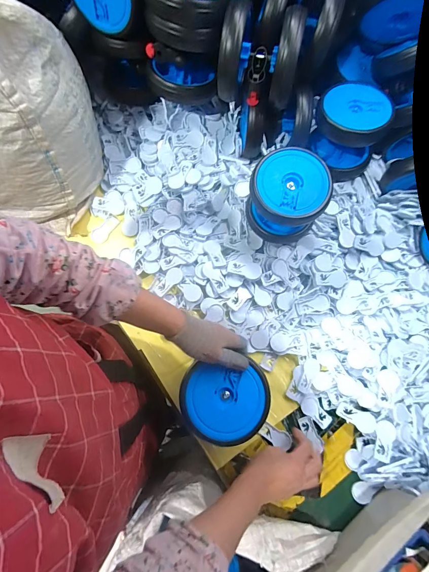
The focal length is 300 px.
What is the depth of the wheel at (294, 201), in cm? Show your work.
Opposite edges: (289, 147), (289, 242)
True span ~ 17.2 cm
Span in pixels = 242 - 147 = 95 px
Depth = focal length * true span / span in pixels = 300 * 17.2 / 95 = 54.3 cm
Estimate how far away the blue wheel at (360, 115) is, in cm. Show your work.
Opposite edges: (317, 115), (394, 115)
True span ~ 14.0 cm
Span in pixels = 394 - 317 = 77 px
Depth = focal length * true span / span in pixels = 300 * 14.0 / 77 = 54.5 cm
